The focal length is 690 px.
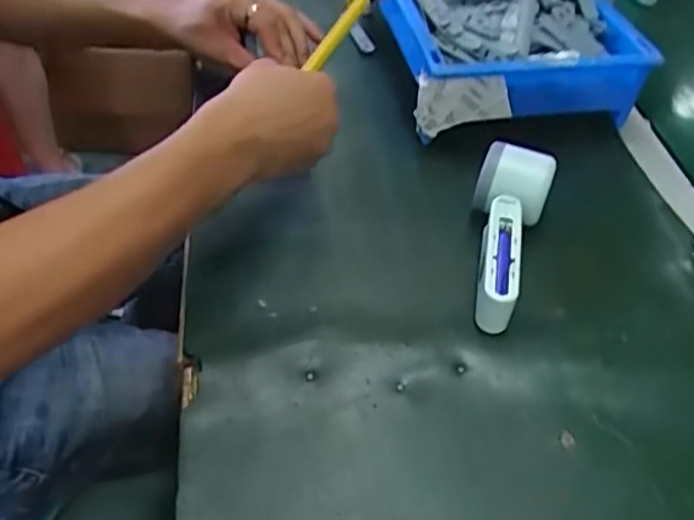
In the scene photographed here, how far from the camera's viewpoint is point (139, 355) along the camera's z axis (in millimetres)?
697

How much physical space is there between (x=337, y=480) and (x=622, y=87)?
1.569 ft

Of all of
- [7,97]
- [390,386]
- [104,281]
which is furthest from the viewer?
[7,97]

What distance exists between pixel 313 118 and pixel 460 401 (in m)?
0.238

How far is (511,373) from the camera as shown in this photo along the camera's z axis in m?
0.470

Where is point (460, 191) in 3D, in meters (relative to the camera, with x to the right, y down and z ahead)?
(0.097, -0.058, 0.589)

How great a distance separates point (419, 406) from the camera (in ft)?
1.471

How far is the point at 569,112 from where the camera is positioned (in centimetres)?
66.3

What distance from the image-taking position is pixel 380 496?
403mm

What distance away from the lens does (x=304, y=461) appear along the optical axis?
0.412 metres

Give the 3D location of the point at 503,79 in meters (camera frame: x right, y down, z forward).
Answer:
(0.138, -0.159, 0.605)

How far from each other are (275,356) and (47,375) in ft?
0.923

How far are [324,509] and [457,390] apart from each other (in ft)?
0.402

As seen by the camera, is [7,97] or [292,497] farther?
[7,97]

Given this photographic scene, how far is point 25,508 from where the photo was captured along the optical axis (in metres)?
0.643

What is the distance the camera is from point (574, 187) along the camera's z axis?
2.011ft

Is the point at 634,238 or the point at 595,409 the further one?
the point at 634,238

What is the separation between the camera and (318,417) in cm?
43.4

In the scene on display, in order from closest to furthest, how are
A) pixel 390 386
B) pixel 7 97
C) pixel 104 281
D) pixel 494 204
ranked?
1. pixel 104 281
2. pixel 390 386
3. pixel 494 204
4. pixel 7 97

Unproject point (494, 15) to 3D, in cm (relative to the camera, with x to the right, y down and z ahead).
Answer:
(14.8, -24.5, 68.9)

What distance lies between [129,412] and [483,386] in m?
0.362

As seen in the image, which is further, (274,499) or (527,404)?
(527,404)

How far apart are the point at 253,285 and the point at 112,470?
292 millimetres
